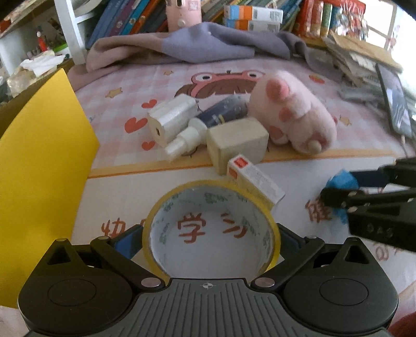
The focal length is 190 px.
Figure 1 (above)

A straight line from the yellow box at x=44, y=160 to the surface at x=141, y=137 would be 13cm long.
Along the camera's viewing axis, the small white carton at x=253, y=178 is 15cm out.
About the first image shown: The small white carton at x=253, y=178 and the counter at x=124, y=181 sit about 13cm from each other.
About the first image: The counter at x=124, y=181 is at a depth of 19cm.
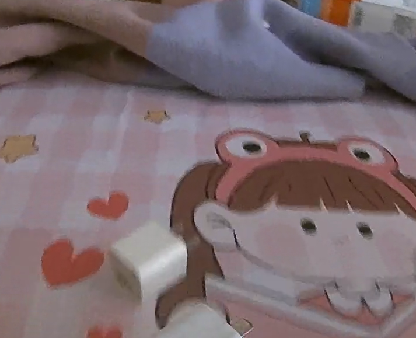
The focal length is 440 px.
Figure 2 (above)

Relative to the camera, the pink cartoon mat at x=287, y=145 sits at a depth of 32cm.
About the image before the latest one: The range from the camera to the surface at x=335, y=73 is 33cm.
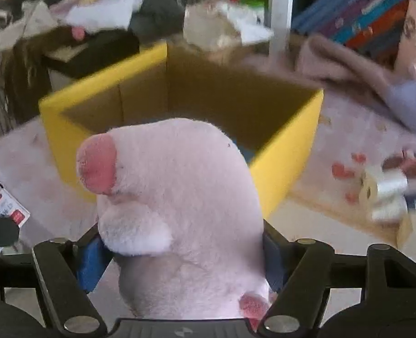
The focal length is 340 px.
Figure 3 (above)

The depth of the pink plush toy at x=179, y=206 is 11cm.
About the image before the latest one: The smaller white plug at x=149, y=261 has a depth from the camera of 19cm.
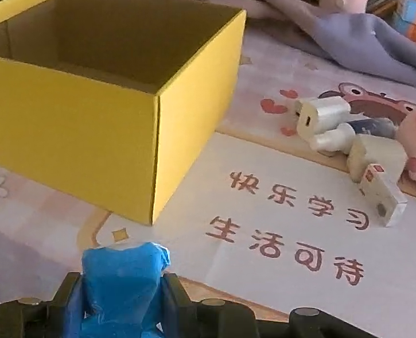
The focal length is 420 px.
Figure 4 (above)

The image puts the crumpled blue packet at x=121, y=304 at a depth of 13cm.
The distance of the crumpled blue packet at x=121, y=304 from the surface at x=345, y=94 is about 51cm.
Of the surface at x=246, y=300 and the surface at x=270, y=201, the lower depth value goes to the surface at x=246, y=300.
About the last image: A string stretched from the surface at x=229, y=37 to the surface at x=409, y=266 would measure 26cm.
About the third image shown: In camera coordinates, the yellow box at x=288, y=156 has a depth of 34cm.
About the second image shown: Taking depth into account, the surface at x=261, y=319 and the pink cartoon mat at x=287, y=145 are 16cm apart.
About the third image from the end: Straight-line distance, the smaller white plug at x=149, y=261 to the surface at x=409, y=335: 14cm.
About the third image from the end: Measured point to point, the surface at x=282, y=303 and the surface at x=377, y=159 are 16cm apart.
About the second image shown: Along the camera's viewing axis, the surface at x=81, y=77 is 39cm out.
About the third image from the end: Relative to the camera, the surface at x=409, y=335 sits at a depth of 19cm.
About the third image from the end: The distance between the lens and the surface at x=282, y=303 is 20cm.
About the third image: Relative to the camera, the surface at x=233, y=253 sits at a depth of 11cm.
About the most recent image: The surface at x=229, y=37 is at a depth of 38cm.
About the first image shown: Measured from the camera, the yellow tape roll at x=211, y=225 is 16cm away.
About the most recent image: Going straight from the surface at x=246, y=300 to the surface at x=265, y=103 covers 28cm.
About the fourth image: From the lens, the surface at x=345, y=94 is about 57cm away.
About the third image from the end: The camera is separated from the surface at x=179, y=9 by 35cm.
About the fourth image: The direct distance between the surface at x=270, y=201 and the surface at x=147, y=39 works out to 23cm.
